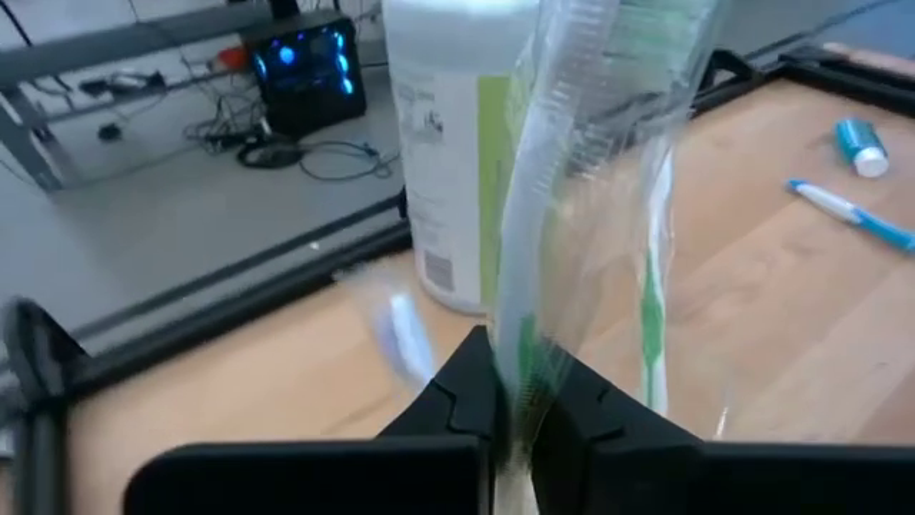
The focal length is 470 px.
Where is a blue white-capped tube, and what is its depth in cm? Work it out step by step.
Position in the image: (862, 148)
Edge pixels: (845, 156), (878, 139)
Span in the image = √((878 - 845)² + (156 - 139)²) = 37 px
True span ≈ 3.5 cm
Distance = focal length · true span / span in the image = 470 · 3.5 / 37 = 44.5 cm
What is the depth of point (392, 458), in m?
0.035
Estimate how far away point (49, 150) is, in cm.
231.9
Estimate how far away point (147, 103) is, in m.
2.647
